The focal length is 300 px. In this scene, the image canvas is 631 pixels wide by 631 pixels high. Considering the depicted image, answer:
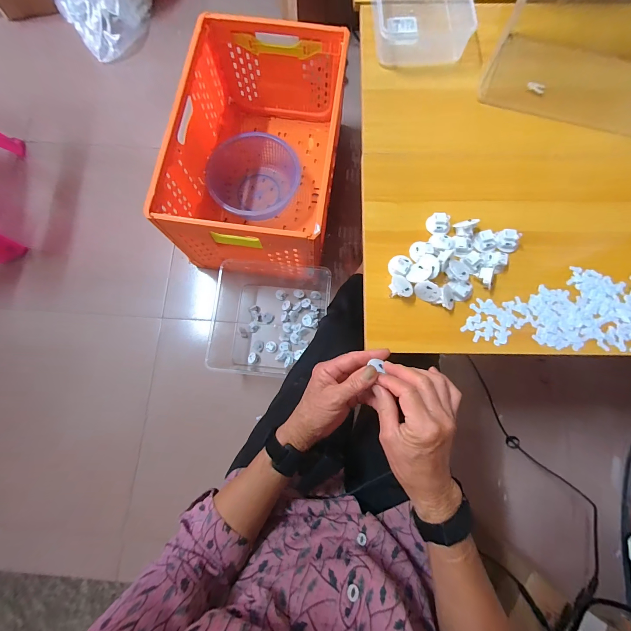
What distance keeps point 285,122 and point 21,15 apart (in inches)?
44.67

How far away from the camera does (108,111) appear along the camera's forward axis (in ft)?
3.553

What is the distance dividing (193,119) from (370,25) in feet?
1.690

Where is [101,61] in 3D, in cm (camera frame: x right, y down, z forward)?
(-76.3, -90.5, 105.5)

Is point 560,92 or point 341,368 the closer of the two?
point 341,368

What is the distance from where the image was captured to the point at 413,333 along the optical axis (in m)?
0.392

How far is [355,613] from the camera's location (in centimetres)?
29.0

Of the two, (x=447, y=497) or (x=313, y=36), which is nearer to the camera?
(x=447, y=497)

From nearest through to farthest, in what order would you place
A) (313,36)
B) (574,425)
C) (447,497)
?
(447,497), (313,36), (574,425)

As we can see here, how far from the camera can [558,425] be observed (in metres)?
0.869

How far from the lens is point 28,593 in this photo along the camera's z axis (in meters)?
0.783

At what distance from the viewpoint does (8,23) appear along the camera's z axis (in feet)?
3.703

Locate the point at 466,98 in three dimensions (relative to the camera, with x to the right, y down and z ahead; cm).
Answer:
(23.7, -34.0, 46.5)

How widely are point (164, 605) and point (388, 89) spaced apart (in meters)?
0.699

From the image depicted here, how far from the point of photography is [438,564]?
308 mm

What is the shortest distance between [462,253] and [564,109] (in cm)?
30.9

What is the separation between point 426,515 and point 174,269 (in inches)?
37.26

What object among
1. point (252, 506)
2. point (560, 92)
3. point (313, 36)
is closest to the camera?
point (252, 506)

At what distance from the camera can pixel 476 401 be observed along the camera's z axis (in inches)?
34.18

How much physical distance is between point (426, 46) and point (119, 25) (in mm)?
1193

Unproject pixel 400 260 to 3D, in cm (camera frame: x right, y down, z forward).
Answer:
(11.3, -7.4, 39.5)

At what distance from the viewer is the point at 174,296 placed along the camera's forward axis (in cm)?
97.3

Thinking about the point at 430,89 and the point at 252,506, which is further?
the point at 430,89
